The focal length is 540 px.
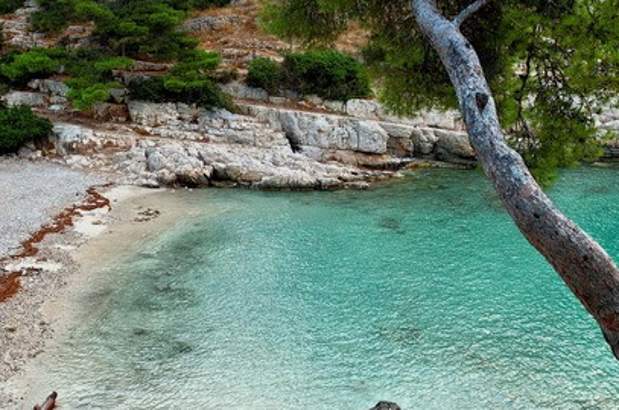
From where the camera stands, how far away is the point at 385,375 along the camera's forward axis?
8471 mm

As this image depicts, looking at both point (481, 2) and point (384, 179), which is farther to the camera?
point (384, 179)

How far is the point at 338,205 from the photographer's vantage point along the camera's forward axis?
17756 millimetres

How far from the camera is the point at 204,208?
53.7ft

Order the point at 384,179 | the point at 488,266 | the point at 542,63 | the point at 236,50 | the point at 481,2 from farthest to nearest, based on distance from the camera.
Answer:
the point at 236,50 > the point at 384,179 > the point at 488,266 > the point at 542,63 > the point at 481,2

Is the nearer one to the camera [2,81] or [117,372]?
[117,372]

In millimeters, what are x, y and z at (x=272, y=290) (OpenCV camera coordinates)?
(-792, 1788, 11253)

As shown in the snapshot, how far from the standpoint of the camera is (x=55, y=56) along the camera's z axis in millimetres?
21383

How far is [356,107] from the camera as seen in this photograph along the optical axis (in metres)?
25.8

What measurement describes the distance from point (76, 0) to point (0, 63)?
18.0ft

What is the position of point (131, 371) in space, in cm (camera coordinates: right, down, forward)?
(-272, 253, 799)

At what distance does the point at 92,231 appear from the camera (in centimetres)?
1341

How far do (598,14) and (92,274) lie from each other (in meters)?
9.92

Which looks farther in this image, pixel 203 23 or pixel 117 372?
pixel 203 23

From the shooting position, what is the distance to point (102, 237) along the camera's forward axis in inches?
519

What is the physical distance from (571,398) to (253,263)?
6749 millimetres

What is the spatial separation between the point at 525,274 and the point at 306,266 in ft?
16.0

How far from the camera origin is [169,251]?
12831mm

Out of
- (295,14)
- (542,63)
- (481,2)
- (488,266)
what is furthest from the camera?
(488,266)

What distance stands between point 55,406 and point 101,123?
17.2 meters

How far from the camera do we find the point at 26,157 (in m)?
18.7

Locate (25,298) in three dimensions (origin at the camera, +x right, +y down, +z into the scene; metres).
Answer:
(-5.35, 1.77, 9.59)

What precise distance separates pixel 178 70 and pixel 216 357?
16470 mm
